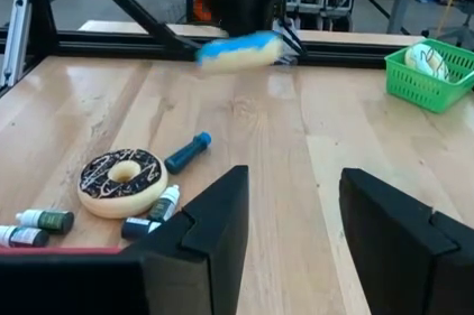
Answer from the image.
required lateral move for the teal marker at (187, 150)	left
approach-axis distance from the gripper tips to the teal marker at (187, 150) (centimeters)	27
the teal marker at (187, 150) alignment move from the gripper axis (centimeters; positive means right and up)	[-9, -12]
